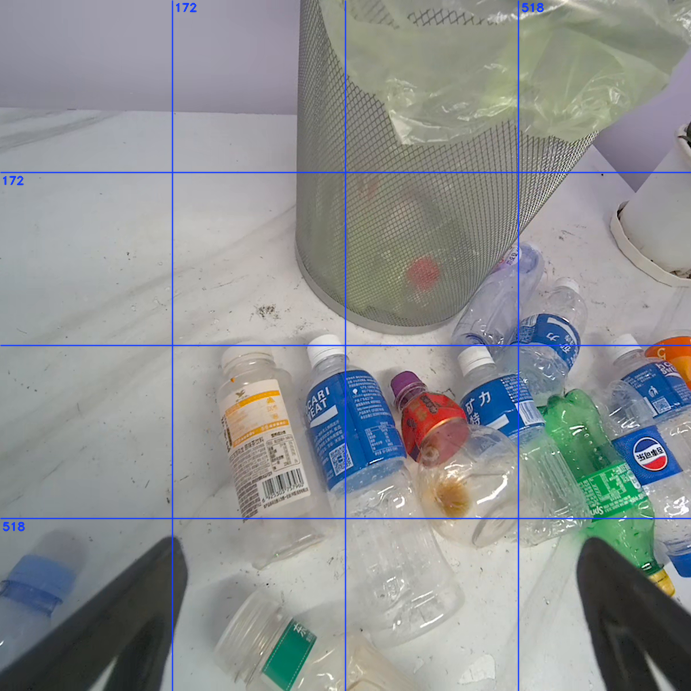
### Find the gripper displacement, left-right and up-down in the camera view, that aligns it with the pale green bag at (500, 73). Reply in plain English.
57 mm right and 111 mm up should do it.

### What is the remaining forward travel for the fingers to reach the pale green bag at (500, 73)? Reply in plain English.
Estimated 152 mm.

